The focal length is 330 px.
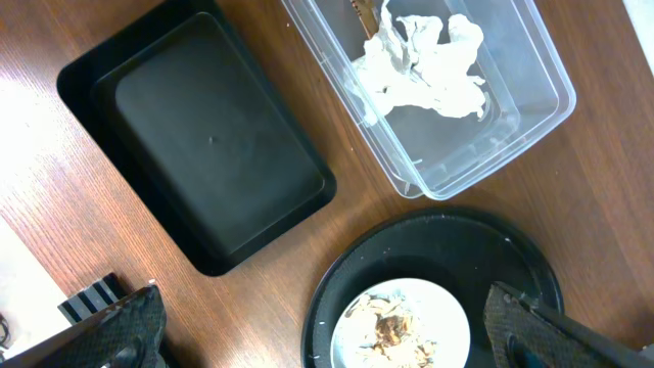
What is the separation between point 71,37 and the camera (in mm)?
365

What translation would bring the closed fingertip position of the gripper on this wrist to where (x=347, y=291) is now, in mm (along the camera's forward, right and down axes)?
(337, 27, 105)

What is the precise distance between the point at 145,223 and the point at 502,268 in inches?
18.42

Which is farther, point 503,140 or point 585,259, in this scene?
point 585,259

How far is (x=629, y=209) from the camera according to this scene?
47.3cm

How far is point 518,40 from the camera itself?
35.6cm

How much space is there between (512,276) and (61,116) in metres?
0.60

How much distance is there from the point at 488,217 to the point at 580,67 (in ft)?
0.78

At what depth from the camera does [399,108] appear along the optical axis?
1.361ft

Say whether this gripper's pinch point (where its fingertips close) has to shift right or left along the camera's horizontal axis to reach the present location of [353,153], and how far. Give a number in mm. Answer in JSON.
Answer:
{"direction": "right", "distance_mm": 32}

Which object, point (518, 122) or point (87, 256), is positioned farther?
point (518, 122)

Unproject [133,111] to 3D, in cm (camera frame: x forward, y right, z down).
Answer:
(38.0, -22.5, -8.5)

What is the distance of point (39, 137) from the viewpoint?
372mm

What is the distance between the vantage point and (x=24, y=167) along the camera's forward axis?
0.37 m

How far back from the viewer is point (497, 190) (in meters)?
0.45

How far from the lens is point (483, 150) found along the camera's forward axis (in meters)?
0.43

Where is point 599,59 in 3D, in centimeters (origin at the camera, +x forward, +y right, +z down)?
(44.4, 36.7, -17.0)

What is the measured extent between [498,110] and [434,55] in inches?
4.70

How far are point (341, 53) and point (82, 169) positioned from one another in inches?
12.78

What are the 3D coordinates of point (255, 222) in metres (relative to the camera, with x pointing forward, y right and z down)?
(0.411, -0.089, 0.046)

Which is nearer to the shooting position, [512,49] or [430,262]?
[512,49]

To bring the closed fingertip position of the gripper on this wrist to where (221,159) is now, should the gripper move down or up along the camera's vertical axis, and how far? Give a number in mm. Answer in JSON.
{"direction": "up", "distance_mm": 64}

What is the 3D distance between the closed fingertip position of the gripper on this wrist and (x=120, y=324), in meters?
0.05

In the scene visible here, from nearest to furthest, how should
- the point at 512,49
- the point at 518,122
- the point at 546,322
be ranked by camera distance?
the point at 546,322, the point at 512,49, the point at 518,122

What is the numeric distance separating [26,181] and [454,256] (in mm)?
529

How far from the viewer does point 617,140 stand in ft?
1.51

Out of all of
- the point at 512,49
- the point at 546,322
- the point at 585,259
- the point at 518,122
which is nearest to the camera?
the point at 546,322
